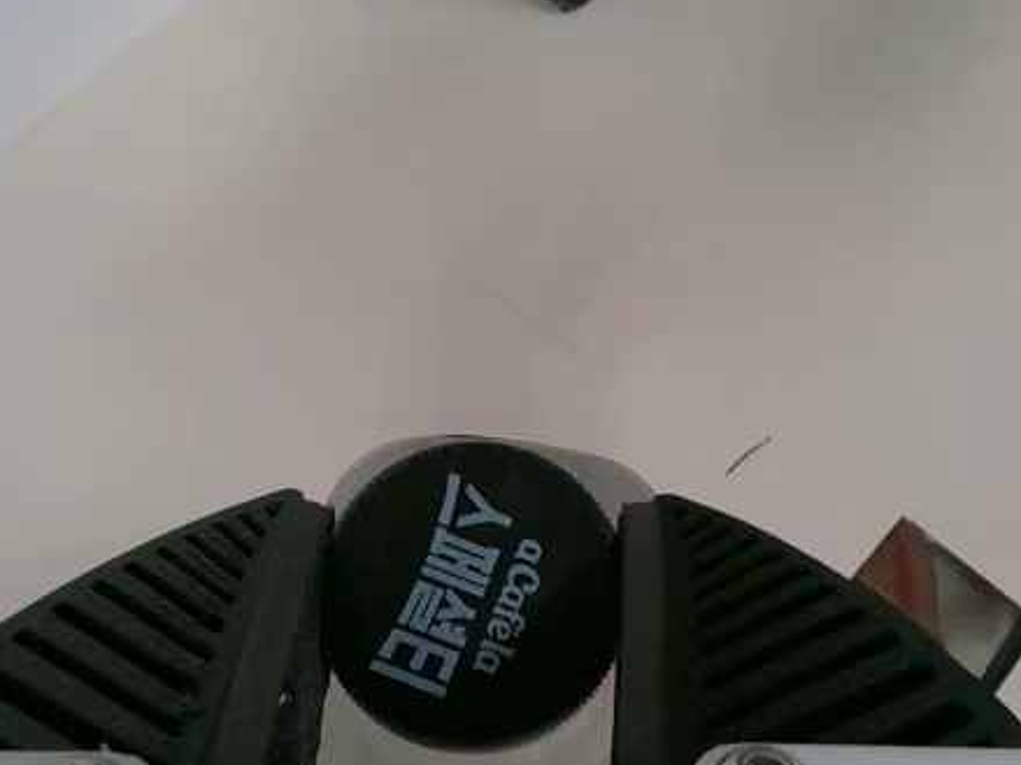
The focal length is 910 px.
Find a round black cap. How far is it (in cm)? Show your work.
Location: (470, 587)
Opposite edges: (469, 440), (469, 747)
Span in pixels = 747 − 440 = 307 px
Physical span ≈ 3.8 cm
Distance from the camera = focal length × physical span ÷ span in pixels = 910 × 3.8 ÷ 307 = 11.3 cm
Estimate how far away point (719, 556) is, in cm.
10.8
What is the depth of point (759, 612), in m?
0.097
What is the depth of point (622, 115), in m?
0.385
